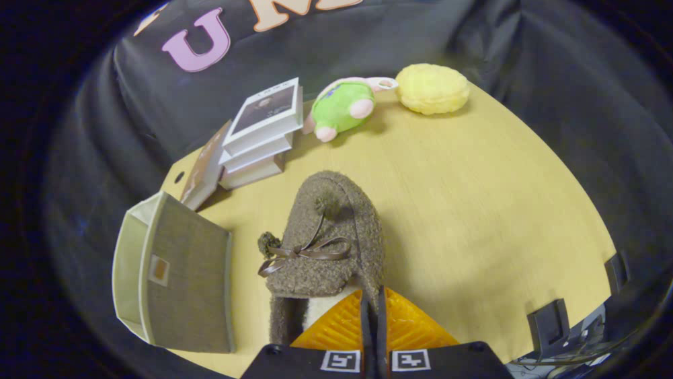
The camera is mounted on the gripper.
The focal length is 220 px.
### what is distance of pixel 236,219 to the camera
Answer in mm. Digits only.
414

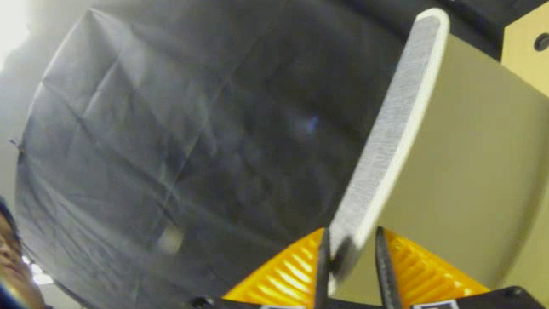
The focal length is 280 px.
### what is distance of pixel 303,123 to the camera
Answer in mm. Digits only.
716

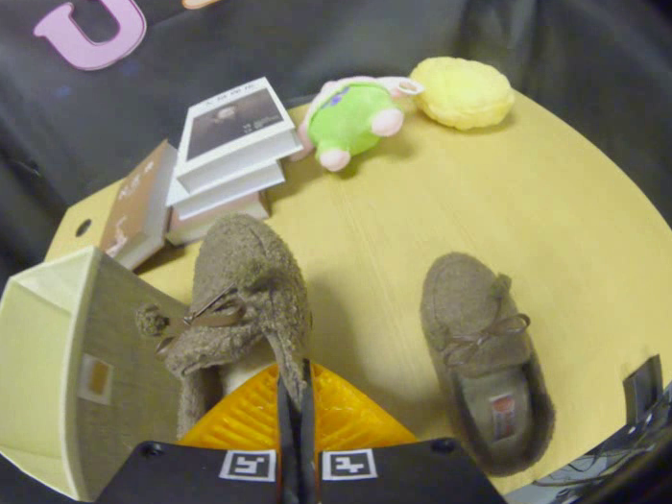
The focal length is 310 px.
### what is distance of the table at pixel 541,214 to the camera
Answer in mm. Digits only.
331

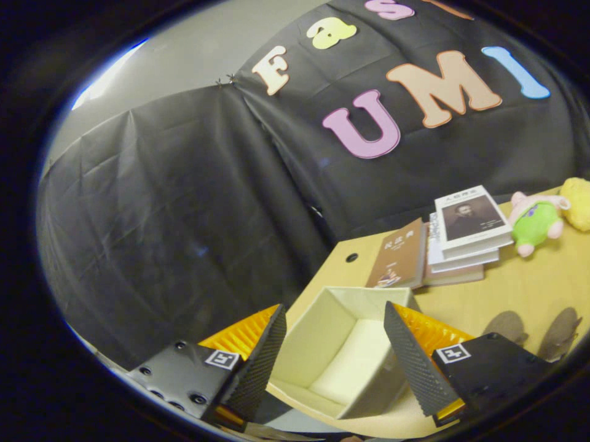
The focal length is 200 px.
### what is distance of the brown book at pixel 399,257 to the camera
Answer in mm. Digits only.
473

